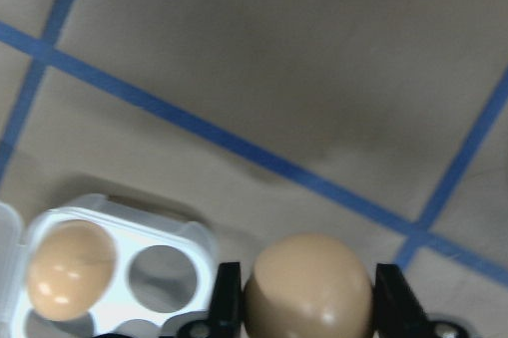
Tell me if the tan egg @ x=72, y=265 would slide into a 0.6 inches opening without touching the sides. Answer yes or no.
=> no
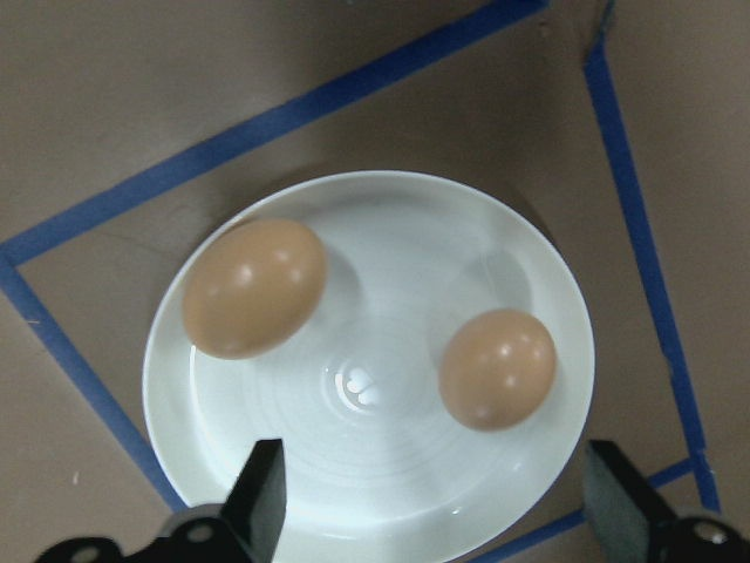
Tell me if the brown egg @ x=253, y=287 would slide into a 1 inch opening without touching the sides. Answer yes or no.
=> no
